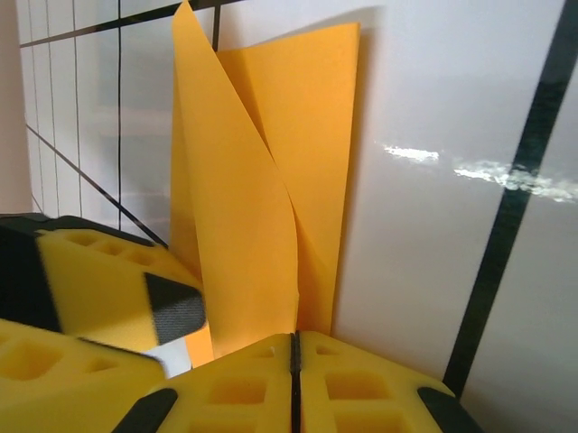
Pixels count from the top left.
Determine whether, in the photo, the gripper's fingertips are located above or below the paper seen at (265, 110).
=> below
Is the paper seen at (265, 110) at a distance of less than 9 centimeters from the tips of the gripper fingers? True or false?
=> true
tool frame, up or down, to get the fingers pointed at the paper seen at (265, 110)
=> up
